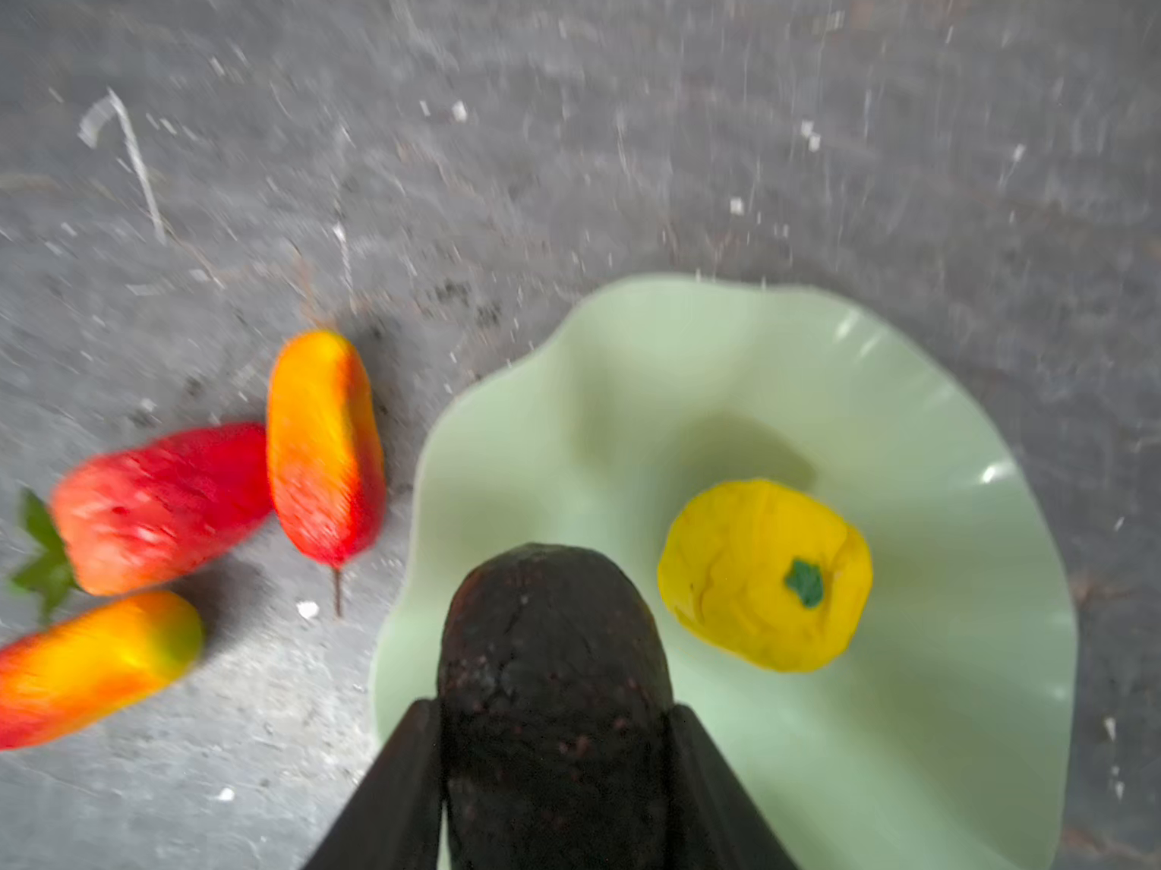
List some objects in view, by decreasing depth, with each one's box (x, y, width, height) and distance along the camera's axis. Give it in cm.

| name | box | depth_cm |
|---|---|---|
| red and yellow mango | [267, 329, 119, 240] | 18.5 |
| red toy strawberry | [11, 423, 261, 198] | 17.6 |
| yellow toy vegetable | [658, 480, 214, 192] | 16.6 |

